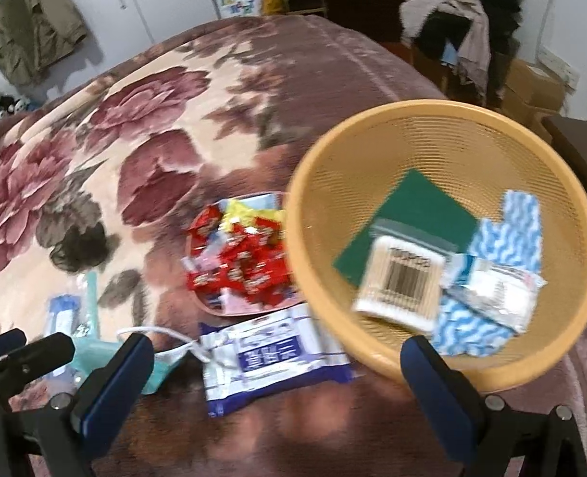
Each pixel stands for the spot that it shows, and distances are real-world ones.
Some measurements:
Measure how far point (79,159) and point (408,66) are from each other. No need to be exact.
My estimate is 83 centimeters.
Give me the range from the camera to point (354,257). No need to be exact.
Its depth is about 26 centimeters.
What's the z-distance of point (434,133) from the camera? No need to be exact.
That's 28 centimeters.
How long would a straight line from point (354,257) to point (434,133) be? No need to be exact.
About 16 centimeters apart.
